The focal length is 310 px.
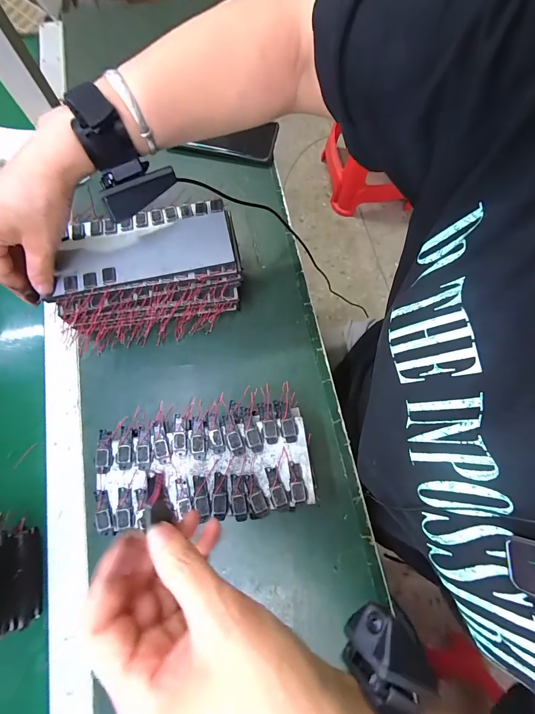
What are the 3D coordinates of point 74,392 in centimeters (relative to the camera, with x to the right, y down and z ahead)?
(-23.0, 4.2, 37.2)

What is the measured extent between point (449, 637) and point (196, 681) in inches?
10.96

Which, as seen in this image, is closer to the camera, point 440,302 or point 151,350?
point 440,302

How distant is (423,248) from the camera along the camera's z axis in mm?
245

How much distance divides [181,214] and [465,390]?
0.316 metres

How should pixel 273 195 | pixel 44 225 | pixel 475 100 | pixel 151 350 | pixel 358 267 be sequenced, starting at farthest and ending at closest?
pixel 358 267 → pixel 273 195 → pixel 151 350 → pixel 44 225 → pixel 475 100

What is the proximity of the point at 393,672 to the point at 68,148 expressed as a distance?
41.1 centimetres

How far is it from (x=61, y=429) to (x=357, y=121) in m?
0.421

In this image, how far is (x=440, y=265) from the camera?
0.210m

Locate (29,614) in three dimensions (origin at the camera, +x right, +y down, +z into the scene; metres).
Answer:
(-0.229, 0.248, 0.300)

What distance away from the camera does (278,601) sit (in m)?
0.315

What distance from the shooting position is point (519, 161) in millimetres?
168

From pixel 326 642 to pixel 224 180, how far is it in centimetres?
55.8

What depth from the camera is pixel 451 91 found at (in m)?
0.182

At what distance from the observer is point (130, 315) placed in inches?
14.21

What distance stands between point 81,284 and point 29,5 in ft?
5.919

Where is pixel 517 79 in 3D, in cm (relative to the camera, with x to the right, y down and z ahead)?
(12.7, -14.1, 15.9)

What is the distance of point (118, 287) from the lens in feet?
1.068

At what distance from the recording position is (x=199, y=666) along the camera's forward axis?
144mm

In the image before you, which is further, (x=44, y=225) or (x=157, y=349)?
(x=157, y=349)

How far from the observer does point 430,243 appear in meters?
0.238

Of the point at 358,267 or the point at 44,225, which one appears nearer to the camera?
the point at 44,225

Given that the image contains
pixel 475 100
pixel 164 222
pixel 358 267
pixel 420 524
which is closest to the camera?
pixel 475 100
